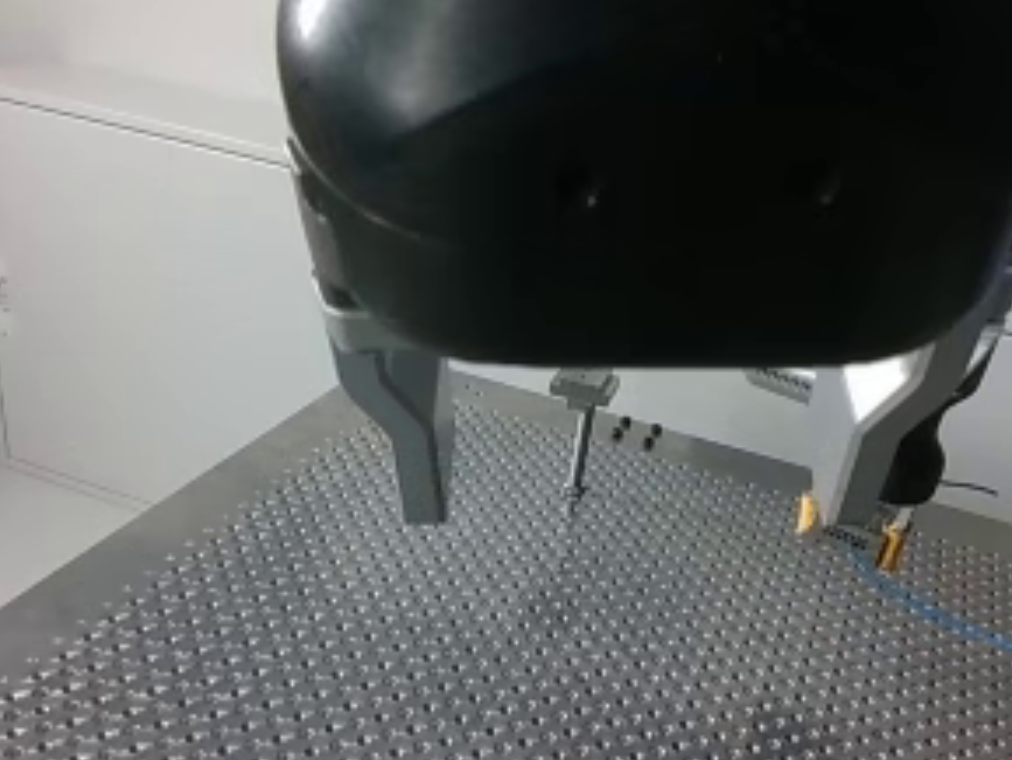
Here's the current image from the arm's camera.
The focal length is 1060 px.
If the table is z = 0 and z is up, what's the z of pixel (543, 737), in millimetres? ~0 mm.
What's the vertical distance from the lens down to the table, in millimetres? ~428 mm.
